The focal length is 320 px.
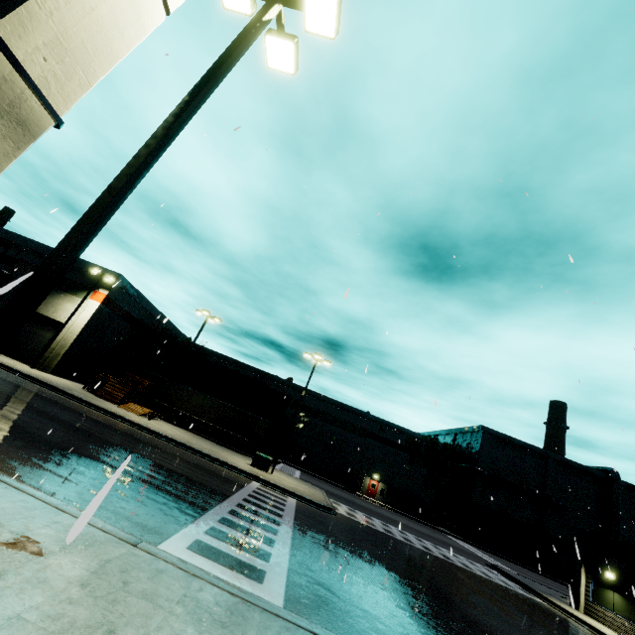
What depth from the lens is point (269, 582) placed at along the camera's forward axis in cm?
716

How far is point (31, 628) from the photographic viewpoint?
10.8 feet

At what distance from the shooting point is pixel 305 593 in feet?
24.2

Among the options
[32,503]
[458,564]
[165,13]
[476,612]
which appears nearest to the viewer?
[165,13]

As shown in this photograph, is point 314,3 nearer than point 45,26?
No

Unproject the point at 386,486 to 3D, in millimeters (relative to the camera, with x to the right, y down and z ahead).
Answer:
(9923, 24343, 45688)

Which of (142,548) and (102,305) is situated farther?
(102,305)

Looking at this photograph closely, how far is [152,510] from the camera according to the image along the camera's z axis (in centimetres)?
844

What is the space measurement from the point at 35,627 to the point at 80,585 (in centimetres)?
94

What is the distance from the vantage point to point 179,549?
694 centimetres

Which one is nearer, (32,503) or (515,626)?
(32,503)

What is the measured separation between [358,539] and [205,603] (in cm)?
1326

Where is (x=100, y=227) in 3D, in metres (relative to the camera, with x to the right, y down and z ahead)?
(-2.74, -1.14, 4.02)

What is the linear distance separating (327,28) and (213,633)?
33.4 ft

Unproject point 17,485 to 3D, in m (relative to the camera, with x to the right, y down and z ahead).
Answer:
(-5.70, 3.19, 6.03)

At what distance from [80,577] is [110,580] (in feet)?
1.30

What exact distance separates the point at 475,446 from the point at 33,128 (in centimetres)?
5913

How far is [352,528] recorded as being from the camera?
59.1 feet

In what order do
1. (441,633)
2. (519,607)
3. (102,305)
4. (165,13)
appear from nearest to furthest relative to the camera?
(165,13) < (441,633) < (519,607) < (102,305)

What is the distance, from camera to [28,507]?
5.50 meters

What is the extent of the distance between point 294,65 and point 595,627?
29.6 m

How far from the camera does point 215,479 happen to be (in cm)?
1549

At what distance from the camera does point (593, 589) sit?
2092cm
